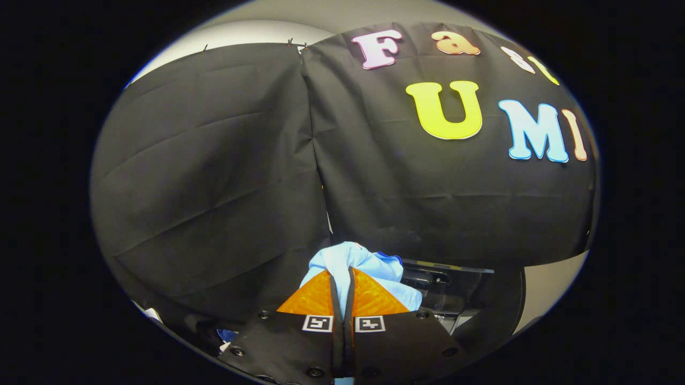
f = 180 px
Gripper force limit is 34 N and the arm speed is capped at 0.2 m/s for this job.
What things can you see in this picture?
Gripper fingers, marker tags, light blue cloth, black curtain, colorful letters
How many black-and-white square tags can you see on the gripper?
Two
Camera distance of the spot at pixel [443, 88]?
approximately 51.7 centimeters
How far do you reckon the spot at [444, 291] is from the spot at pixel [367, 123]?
approximately 76.4 centimeters
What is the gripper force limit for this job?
34 N
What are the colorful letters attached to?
The colorful letters are on the black cloth hanging in the background.
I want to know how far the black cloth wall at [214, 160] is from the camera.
approximately 49.5 centimeters
